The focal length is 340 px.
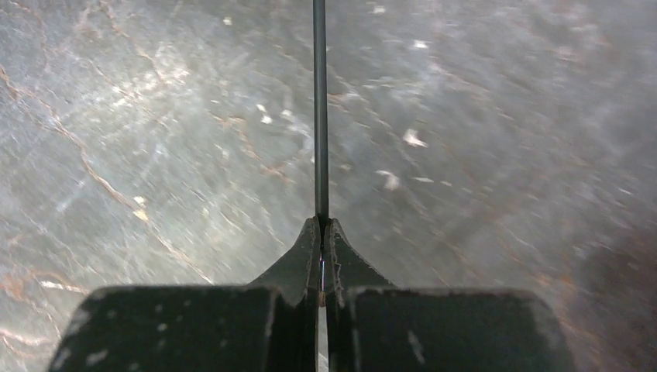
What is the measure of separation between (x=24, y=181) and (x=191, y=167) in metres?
0.08

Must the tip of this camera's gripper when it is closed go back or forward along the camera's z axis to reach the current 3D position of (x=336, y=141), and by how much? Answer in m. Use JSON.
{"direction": "forward", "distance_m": 0.020}

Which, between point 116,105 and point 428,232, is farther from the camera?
point 428,232

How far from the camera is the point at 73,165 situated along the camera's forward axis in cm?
15.8

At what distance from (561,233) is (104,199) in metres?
0.25

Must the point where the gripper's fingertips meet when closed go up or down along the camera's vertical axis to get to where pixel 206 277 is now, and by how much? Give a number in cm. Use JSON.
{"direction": "down", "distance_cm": 3.1}

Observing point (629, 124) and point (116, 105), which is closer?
point (116, 105)

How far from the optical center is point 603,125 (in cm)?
18.5

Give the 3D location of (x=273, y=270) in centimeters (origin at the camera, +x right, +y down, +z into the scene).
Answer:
(-1.4, 2.2, 8.7)

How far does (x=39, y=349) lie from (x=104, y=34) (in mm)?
164

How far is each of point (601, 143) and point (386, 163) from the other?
0.409 feet

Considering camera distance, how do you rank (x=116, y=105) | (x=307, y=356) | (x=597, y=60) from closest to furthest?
(x=307, y=356)
(x=116, y=105)
(x=597, y=60)

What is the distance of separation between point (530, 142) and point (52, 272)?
0.26 meters

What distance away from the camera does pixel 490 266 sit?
7.70 inches

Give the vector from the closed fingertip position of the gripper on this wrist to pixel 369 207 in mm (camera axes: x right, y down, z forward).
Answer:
(25, -6, 30)

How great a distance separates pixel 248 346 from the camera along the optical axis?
31 mm

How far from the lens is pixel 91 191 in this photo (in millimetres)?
161

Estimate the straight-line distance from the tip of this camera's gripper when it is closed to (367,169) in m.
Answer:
0.04

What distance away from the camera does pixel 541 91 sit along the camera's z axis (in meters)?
0.18

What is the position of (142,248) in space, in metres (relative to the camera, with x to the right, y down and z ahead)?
(-0.094, 0.031, 0.170)

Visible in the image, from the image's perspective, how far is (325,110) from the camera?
164 mm

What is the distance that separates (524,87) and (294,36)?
0.402 ft

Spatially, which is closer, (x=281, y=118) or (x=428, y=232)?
(x=281, y=118)

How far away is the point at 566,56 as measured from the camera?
174 millimetres

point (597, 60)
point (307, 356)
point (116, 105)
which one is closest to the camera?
point (307, 356)

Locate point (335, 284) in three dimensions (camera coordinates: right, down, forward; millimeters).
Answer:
(2, 22, 78)

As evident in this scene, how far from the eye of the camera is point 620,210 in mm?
198
